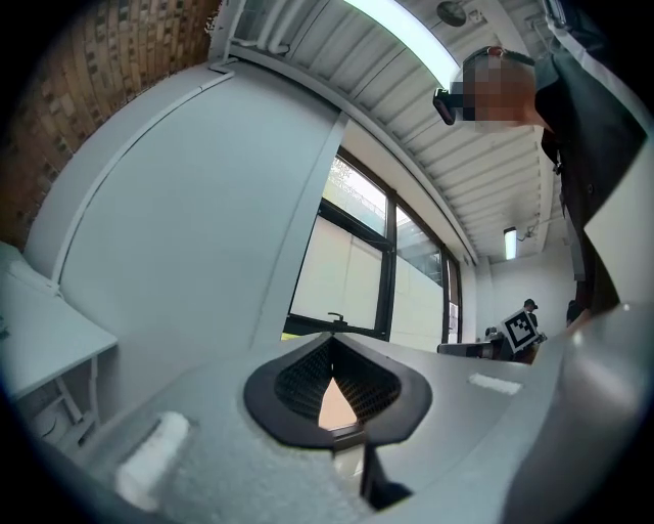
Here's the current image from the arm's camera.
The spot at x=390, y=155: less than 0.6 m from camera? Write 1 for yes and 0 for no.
0
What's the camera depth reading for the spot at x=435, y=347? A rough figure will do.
approx. 1.8 m
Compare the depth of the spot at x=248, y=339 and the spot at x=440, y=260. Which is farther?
the spot at x=440, y=260
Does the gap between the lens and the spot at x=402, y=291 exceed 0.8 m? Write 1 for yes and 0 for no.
1
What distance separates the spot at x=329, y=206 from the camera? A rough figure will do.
approx. 1.1 m
